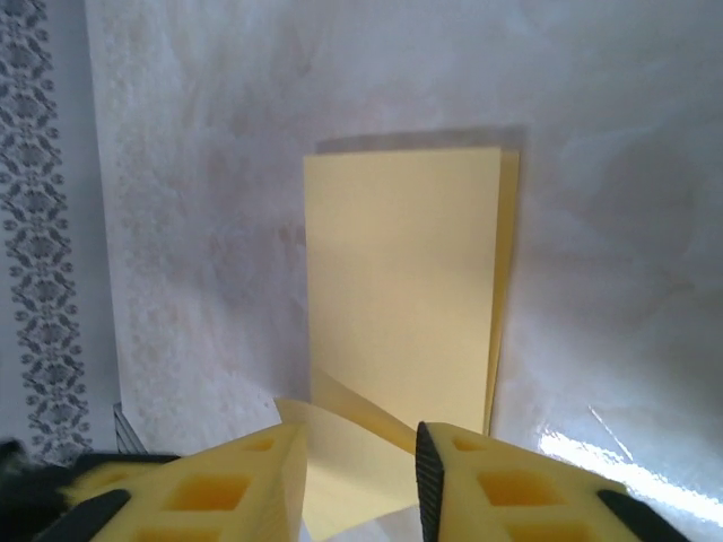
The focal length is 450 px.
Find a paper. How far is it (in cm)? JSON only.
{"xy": [404, 236], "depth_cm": 15.6}
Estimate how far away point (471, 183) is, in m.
0.133
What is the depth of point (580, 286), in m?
0.111
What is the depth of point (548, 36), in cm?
11.0
